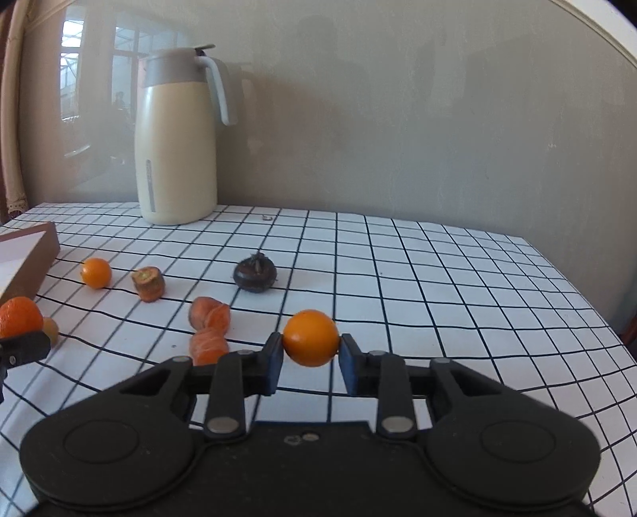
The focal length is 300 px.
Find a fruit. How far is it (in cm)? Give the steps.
Pixel: (310, 334)
Opposite edges: (289, 320), (332, 357)
Apparent size = √((332 − 289)² + (357 − 320)²) = 57 px
Physical size ≈ 2.8 cm
Depth = focal length × physical size ÷ apparent size = 300 × 2.8 ÷ 57 = 14.7 cm
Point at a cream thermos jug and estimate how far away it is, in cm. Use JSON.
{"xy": [175, 149], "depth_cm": 36.8}
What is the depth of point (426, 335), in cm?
25.0
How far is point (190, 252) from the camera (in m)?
0.354
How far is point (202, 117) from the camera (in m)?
0.372
